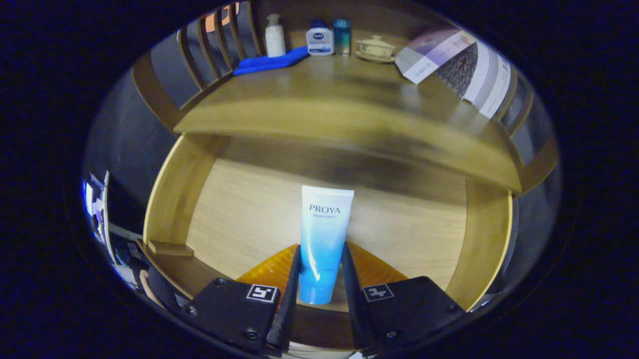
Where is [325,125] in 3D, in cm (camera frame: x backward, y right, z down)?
(-13.1, 0.1, -5.5)

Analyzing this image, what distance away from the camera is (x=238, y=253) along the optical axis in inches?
7.68

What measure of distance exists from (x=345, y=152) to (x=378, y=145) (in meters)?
0.147

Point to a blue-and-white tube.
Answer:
[322, 244]

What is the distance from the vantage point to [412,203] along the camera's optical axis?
0.219 meters

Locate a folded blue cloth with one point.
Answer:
[272, 62]

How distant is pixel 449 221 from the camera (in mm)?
199

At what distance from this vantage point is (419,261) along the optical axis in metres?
0.178

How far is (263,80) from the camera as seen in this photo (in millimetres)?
198

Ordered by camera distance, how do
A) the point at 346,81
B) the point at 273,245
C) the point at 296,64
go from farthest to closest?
1. the point at 296,64
2. the point at 273,245
3. the point at 346,81

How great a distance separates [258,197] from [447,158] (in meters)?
0.254

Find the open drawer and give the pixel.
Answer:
(174, 199)

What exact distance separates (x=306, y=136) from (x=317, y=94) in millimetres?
78

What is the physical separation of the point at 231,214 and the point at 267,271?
179 millimetres

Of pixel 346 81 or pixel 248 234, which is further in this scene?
pixel 248 234

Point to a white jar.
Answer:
(319, 41)

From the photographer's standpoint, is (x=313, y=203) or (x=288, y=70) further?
(x=288, y=70)

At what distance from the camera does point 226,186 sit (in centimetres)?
24.7

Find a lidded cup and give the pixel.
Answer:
(375, 48)

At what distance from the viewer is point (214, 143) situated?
25.3cm

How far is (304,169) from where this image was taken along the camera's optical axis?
0.835 feet

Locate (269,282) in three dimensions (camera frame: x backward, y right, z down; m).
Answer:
(-0.071, -0.032, 0.068)

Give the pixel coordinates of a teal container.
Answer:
[342, 37]
